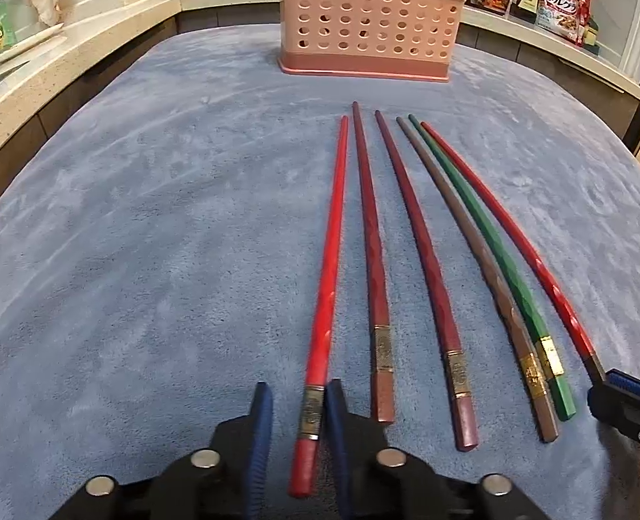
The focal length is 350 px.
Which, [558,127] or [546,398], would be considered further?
[558,127]

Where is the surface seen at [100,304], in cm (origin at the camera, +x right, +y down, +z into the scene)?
(-10.0, 1.8, 13.7)

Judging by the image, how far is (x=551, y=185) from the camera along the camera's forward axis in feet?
0.762

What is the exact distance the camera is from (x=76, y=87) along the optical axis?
1.083ft

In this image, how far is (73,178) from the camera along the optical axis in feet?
0.649

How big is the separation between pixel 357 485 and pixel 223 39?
53.4 cm

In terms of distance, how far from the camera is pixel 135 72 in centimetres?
33.9

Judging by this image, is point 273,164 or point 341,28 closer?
point 273,164

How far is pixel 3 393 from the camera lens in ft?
0.335

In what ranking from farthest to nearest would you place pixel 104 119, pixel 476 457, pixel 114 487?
pixel 104 119 > pixel 476 457 > pixel 114 487

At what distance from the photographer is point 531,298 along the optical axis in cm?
15.4

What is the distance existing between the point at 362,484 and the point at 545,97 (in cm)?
53.8

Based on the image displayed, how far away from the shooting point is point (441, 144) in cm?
24.0

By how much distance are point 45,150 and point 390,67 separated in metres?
0.339

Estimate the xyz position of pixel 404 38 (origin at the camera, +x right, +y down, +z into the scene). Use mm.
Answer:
(88, -227, 299)

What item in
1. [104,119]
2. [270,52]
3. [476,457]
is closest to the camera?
[476,457]

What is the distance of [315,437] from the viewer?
109 mm

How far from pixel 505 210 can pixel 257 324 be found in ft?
0.554

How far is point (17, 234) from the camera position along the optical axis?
0.163 metres

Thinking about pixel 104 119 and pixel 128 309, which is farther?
pixel 104 119

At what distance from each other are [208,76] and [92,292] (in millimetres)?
262

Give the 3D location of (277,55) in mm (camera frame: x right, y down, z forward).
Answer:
(-44, -240, 357)

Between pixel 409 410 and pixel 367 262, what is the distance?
7.0 cm
